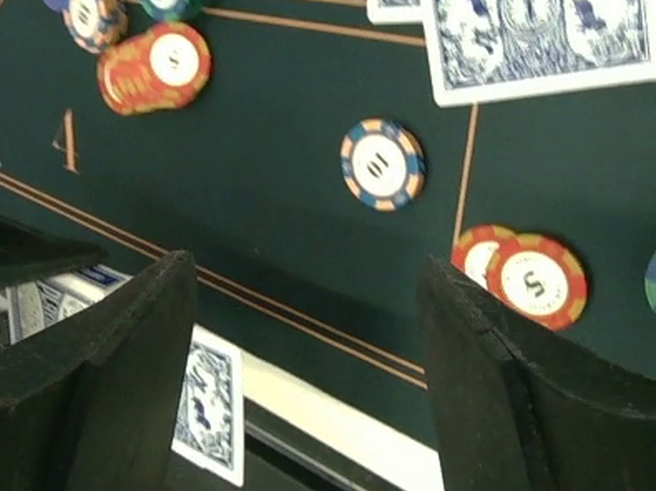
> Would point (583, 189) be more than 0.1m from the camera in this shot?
Yes
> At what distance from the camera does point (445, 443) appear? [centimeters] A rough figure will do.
About 12cm from the camera.
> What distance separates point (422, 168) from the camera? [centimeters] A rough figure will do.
That's 28cm.
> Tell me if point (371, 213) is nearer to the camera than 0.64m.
Yes
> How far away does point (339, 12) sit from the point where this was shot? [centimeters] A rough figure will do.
Depth: 28cm.
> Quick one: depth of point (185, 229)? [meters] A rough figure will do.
I'd say 0.39m.
